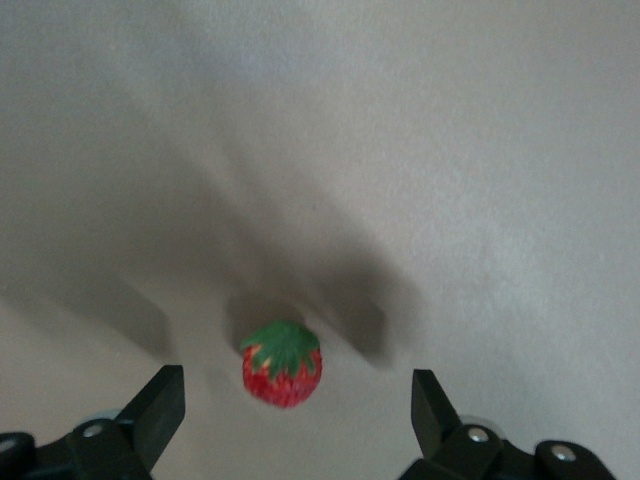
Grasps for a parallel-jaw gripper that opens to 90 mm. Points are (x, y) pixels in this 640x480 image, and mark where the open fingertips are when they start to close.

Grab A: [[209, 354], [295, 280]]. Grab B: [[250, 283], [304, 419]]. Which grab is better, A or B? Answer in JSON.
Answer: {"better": "B", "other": "slips"}

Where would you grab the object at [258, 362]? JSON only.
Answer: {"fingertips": [[217, 375], [350, 326]]}

